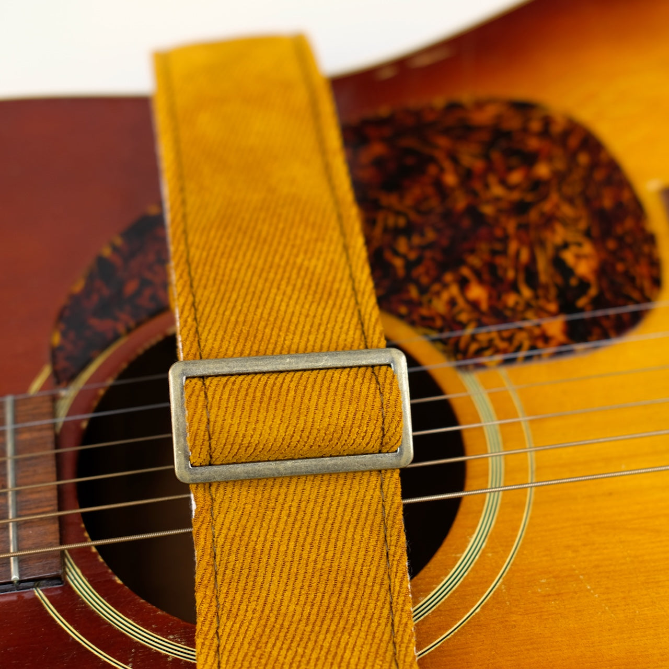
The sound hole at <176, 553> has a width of 10.1 cm.
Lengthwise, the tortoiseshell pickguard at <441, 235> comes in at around 16.6 cm.
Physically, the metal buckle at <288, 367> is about 5.7 cm in length.
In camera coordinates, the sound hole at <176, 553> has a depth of 27.8 cm.
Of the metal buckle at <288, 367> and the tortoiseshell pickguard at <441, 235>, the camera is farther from the tortoiseshell pickguard.
